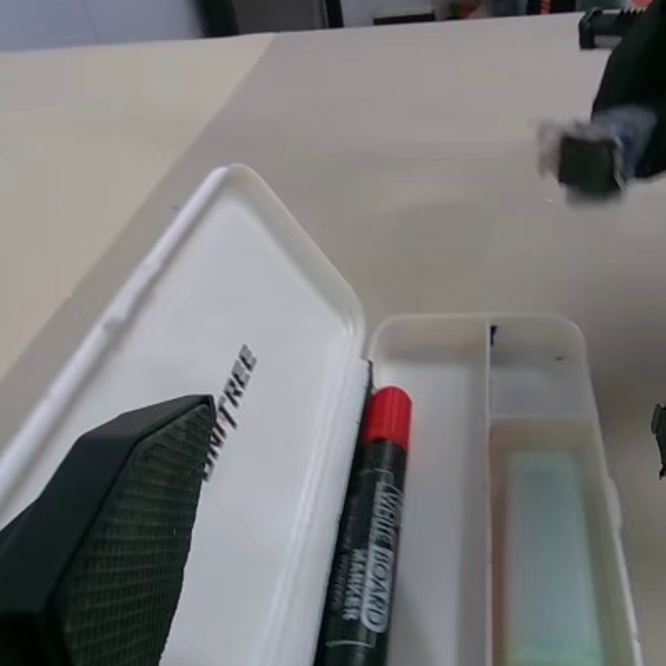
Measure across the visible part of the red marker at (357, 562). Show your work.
Actual size ≈ 1.7 cm
Opposite edges: (334, 559), (394, 567)
Size in pixels = √((394 − 334)² + (567 − 559)²) = 61 px
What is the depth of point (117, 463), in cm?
7.1
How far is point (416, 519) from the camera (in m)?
0.213
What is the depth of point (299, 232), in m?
0.241
